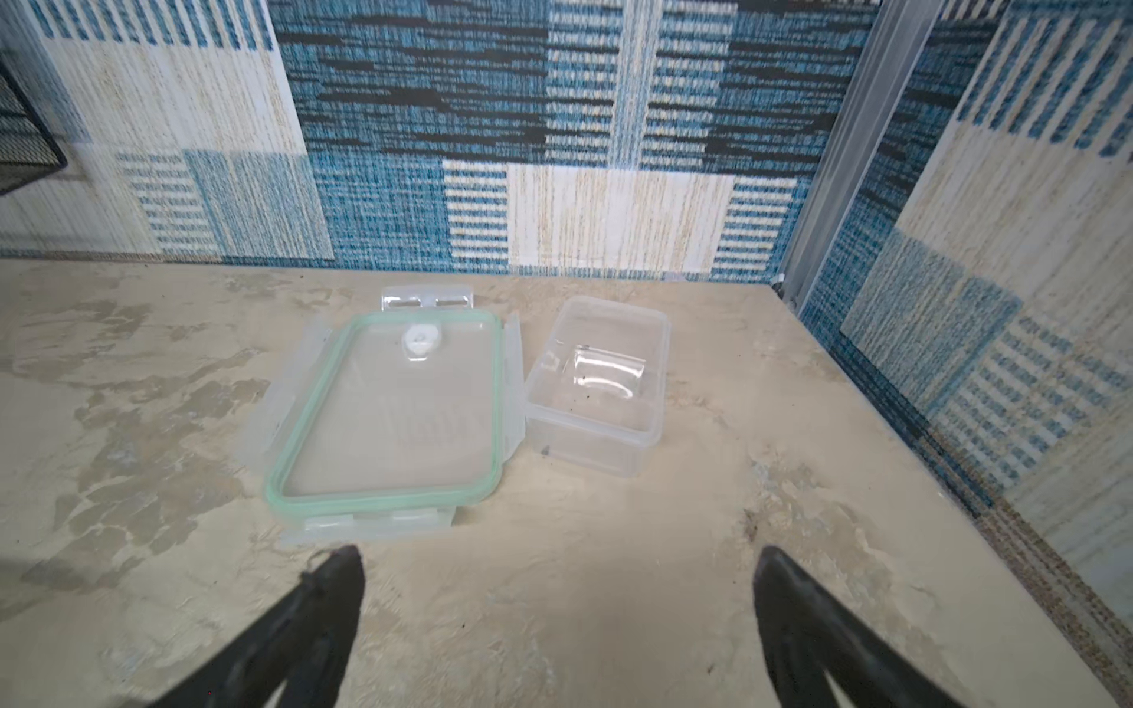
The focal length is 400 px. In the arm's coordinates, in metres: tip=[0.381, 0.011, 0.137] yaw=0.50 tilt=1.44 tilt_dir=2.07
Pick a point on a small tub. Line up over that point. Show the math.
Small tub: at (597, 385)
Where the gripper would land: below the image
Gap right in the image ≈ 0.032 m
Gap up in the image ≈ 0.208 m
Image right, in the arm's axes = (cos(yaw), sin(yaw)) = (cos(0.50), sin(0.50)) = (0.878, 0.479)
Image up, in the arm's axes = (-sin(yaw), cos(yaw)) = (-0.479, 0.878)
Move = gap right × image right + gap up × image up = 0.032 × (0.878, 0.479) + 0.208 × (-0.479, 0.878) = (-0.072, 0.198) m
New position = tip + move = (0.381, 0.011) + (-0.072, 0.198) = (0.309, 0.209) m
Length of the move = √((-0.072)² + 0.198²) = 0.211 m
Lined up before moving (within 0.02 m)? 0.211 ≥ 0.02, so no
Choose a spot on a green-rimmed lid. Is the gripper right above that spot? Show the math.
Green-rimmed lid: at (393, 416)
Where the gripper would land: below the image
Gap right in the image ≈ -0.121 m
Gap up in the image ≈ 0.166 m
Image right, in the arm's axes = (cos(yaw), sin(yaw)) = (cos(0.50), sin(0.50)) = (0.878, 0.479)
Image up, in the arm's axes = (-sin(yaw), cos(yaw)) = (-0.479, 0.878)
Move = gap right × image right + gap up × image up = -0.121 × (0.878, 0.479) + 0.166 × (-0.479, 0.878) = (-0.186, 0.088) m
New position = tip + move = (0.381, 0.011) + (-0.186, 0.088) = (0.195, 0.099) m
Length of the move = √((-0.186)² + 0.088²) = 0.206 m
Lined up (within 0.02 m)? 0.206 ≥ 0.02, so no
